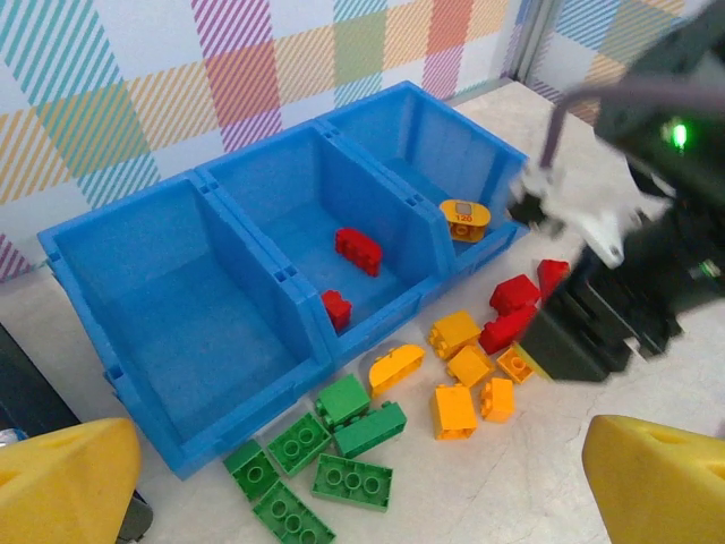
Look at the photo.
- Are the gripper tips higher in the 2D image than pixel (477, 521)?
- Yes.
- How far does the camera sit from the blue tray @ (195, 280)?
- 50.2cm.
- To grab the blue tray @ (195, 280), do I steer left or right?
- Left.
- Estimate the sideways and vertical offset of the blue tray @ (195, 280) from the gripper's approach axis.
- 18.2cm to the left; 15.5cm down.
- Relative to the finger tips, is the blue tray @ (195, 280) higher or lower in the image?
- Higher.
